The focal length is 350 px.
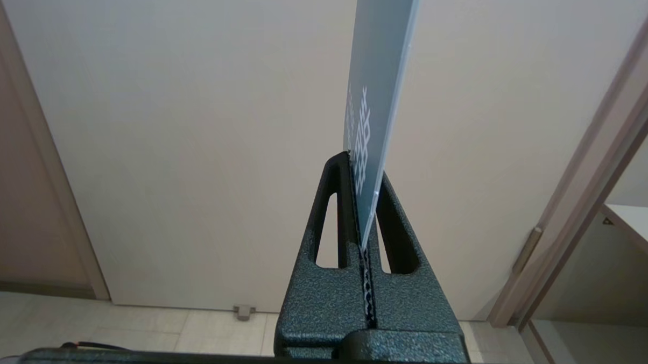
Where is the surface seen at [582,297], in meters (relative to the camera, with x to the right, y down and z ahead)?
(0.558, 0.250, 0.753)

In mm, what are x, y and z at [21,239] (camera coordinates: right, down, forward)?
(-672, 128, 754)

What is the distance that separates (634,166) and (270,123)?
0.604 metres

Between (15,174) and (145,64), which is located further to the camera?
(15,174)

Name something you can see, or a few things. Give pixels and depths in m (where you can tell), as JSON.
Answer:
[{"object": "sign", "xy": [379, 69]}, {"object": "small door stop", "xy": [244, 311], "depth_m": 0.805}]

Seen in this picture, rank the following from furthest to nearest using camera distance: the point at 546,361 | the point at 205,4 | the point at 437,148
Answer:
the point at 546,361, the point at 437,148, the point at 205,4

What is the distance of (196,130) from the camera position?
1.891ft

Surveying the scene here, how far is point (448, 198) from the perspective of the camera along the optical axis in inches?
25.47

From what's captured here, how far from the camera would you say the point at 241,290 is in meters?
0.786

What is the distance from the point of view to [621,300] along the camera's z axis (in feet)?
2.481

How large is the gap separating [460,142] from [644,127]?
27.4cm

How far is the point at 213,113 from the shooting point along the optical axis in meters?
0.560

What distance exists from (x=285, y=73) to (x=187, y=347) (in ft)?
2.095

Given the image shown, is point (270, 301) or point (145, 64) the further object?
point (270, 301)

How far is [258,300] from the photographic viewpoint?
0.804 meters

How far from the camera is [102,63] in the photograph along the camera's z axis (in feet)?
1.701

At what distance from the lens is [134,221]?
68.1 cm

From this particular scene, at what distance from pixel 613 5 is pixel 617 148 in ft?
0.747
